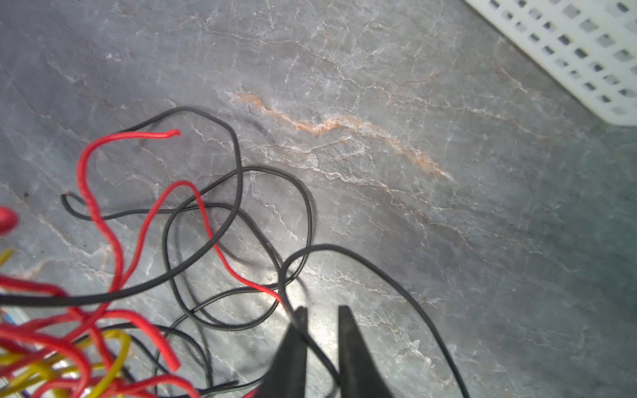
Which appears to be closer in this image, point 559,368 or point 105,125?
point 559,368

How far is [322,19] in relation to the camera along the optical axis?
6.85 inches

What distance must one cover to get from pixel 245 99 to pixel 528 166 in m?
0.214

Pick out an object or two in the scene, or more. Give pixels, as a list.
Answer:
- black cable (282, 282)

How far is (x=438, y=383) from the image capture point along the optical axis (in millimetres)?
157

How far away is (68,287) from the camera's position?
0.183m

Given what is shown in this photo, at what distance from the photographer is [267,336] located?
0.551ft

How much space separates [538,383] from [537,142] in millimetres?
156

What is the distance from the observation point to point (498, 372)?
15.5 cm

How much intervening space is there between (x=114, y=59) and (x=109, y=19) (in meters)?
0.033

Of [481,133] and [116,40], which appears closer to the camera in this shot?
[481,133]

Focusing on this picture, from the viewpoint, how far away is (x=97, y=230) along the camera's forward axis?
7.20 inches

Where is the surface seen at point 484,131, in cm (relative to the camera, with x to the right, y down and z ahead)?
(11.7, -4.0, 16.1)

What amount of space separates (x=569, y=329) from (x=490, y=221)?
0.085m

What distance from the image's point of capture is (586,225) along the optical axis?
0.154 meters

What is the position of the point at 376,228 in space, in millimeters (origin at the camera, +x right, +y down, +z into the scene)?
(40, 26, 165)

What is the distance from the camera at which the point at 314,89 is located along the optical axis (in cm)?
17.2
